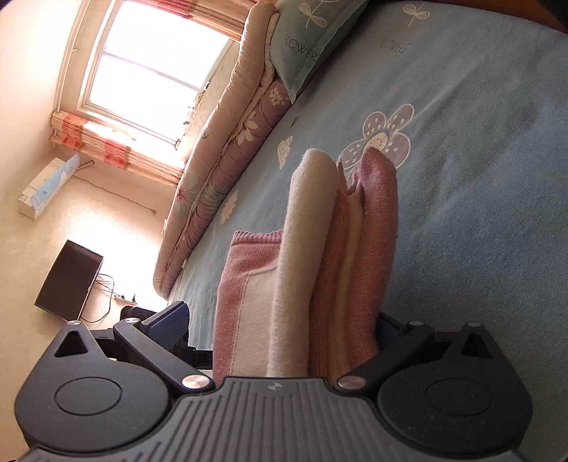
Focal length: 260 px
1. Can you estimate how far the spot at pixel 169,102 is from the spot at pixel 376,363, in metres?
2.92
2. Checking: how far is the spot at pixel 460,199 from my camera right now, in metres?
0.19
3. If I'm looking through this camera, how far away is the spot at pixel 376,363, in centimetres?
7
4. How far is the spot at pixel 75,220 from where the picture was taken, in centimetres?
215
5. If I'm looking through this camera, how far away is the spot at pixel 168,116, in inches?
95
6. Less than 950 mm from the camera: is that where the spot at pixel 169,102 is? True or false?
false
